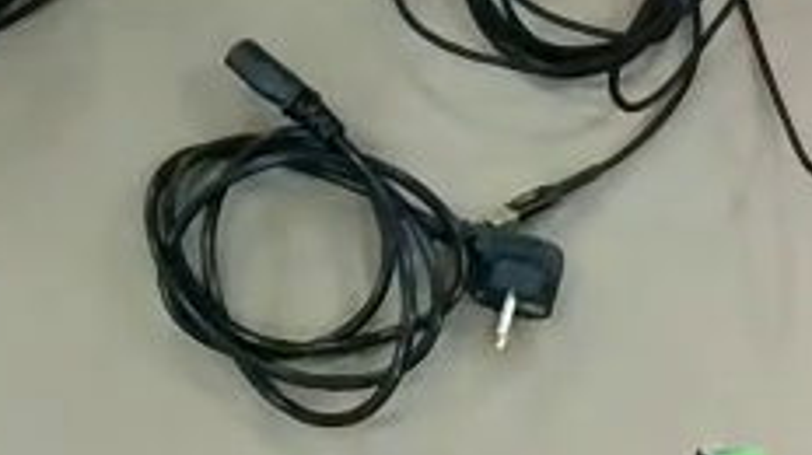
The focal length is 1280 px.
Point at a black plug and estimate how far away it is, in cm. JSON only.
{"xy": [516, 274], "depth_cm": 52.2}
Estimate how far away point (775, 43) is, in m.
0.601
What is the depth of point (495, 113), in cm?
58.0
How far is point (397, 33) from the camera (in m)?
0.593
